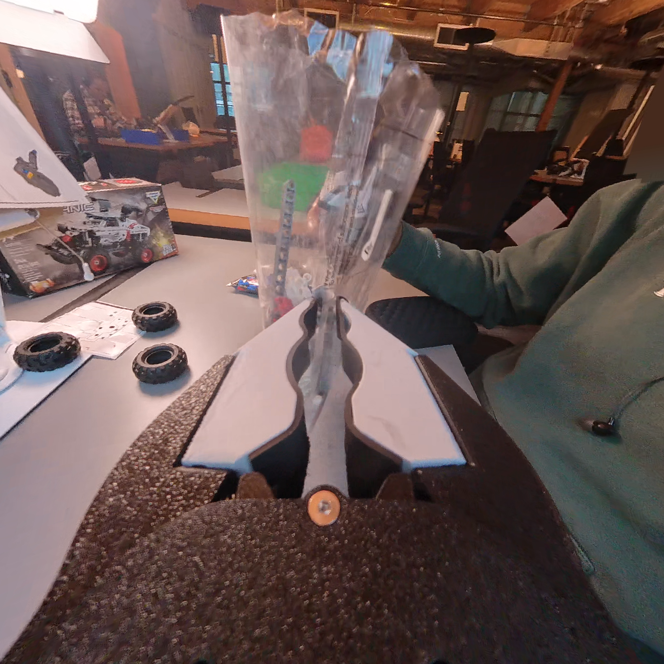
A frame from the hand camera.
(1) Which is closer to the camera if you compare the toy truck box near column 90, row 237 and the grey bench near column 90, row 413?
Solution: The nearer one is the grey bench.
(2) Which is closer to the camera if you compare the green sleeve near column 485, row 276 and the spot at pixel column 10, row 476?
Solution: The nearer one is the spot at pixel column 10, row 476.
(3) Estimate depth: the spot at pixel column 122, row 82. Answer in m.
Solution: It's roughly 1.625 metres from the lens.
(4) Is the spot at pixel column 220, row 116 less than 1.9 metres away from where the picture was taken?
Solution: no
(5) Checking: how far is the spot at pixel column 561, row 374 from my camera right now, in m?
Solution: That's 0.282 metres.
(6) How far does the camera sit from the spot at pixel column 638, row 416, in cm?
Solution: About 21.9 centimetres.
